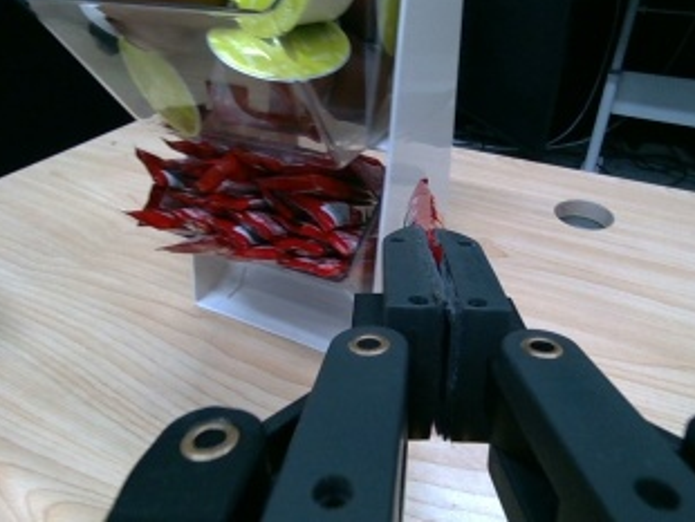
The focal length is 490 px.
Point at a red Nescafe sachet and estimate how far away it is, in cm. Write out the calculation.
Location: (256, 204)
Opposite edges: (249, 259), (261, 152)
Size in pixels = √((261 - 249)² + (259 - 152)²) = 108 px
Real size ≈ 5.1 cm
Depth = focal length × real size / size in pixels = 490 × 5.1 / 108 = 23.1 cm
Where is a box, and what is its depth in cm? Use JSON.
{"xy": [373, 106], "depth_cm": 22.9}
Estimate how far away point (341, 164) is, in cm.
21.2
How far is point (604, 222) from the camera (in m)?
0.436
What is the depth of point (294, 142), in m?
0.212
